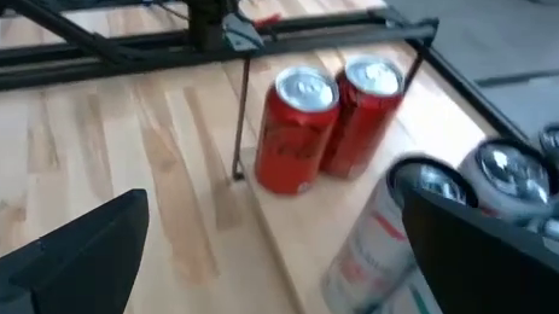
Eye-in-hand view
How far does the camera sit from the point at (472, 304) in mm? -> 85
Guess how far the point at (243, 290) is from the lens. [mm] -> 384
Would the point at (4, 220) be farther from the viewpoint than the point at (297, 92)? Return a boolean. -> True
